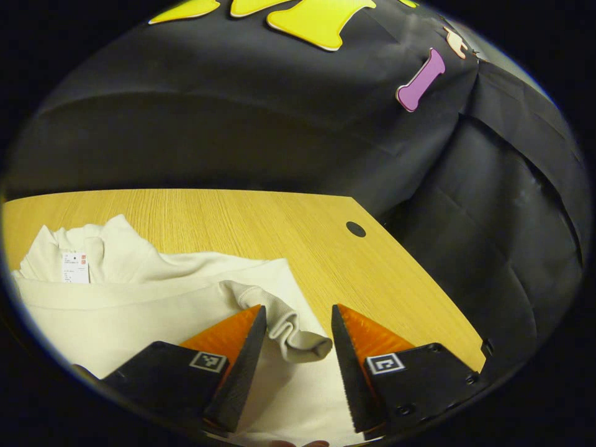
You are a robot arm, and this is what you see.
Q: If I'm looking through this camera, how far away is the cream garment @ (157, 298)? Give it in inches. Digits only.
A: 5.6
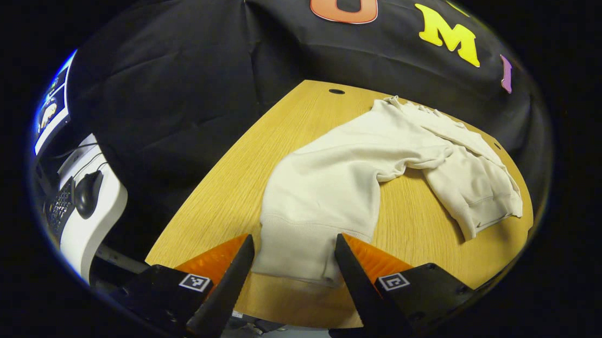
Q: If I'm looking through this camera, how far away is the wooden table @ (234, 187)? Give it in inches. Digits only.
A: 7.5
